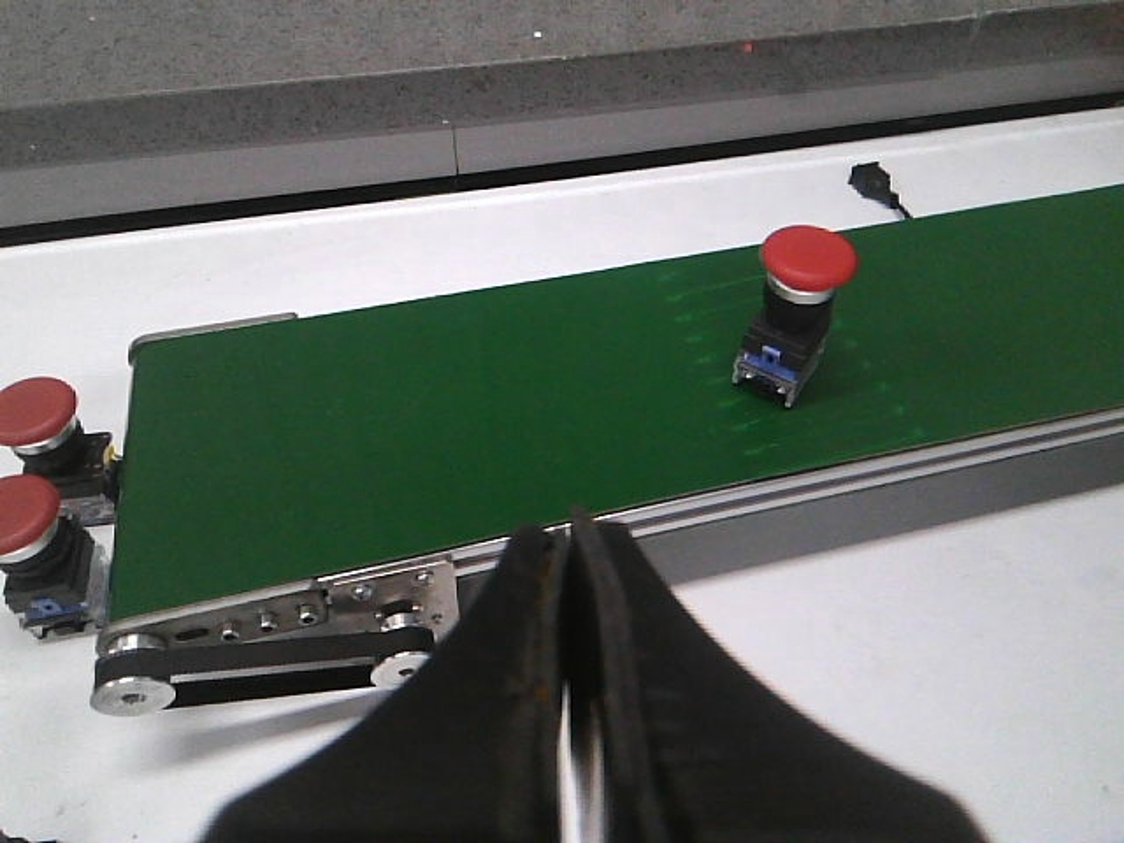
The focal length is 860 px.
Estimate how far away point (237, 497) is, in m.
0.36
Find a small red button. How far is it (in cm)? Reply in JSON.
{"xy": [810, 259], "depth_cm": 35.2}
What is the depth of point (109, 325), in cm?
52.6
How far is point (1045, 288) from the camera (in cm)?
46.2
